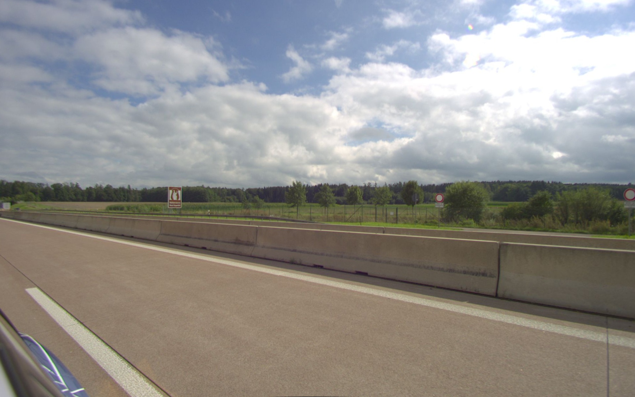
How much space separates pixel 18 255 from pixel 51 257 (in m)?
1.45

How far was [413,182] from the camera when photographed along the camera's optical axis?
222ft

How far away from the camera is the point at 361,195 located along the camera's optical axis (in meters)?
72.3

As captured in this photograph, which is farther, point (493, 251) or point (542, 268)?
point (493, 251)

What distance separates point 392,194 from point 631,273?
67.1 m

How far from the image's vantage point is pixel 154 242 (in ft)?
42.4

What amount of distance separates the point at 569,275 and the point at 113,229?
18.1 m

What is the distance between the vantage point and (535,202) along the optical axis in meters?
57.5

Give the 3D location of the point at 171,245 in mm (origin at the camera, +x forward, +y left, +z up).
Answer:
(11798, 5041, -1691)

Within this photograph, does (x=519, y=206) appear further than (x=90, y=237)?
Yes

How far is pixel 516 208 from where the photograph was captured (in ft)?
194

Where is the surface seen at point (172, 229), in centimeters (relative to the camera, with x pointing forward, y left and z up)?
(1235, 523, -116)

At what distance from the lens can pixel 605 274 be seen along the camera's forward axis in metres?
4.33

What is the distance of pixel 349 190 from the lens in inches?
2862

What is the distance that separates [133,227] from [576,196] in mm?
62258

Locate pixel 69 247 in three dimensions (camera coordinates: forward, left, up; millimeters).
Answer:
(11753, 8645, -1742)

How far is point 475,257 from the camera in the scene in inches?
211

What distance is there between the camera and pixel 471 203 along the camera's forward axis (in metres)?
61.7

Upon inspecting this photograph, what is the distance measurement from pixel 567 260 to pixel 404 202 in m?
66.6

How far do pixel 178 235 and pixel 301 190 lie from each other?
2423 inches

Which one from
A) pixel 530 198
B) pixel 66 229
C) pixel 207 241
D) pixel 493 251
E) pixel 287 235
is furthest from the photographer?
pixel 530 198

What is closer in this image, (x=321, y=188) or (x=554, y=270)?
(x=554, y=270)

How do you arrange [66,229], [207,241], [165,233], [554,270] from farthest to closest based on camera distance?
[66,229], [165,233], [207,241], [554,270]
